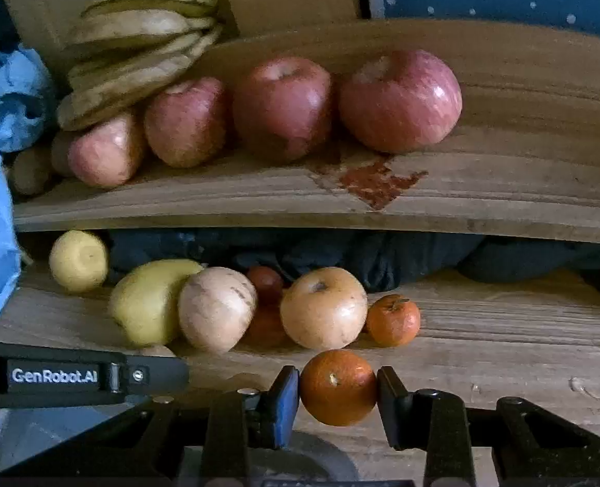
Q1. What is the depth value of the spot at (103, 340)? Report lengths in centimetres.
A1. 27.0cm

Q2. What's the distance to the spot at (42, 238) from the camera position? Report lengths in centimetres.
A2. 38.4cm

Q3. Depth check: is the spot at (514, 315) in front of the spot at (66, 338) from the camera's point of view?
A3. yes

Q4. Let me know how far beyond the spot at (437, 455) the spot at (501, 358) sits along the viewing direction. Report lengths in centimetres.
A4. 12.6cm

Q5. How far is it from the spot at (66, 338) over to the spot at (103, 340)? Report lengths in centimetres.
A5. 4.9cm

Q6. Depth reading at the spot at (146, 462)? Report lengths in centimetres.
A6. 5.8cm

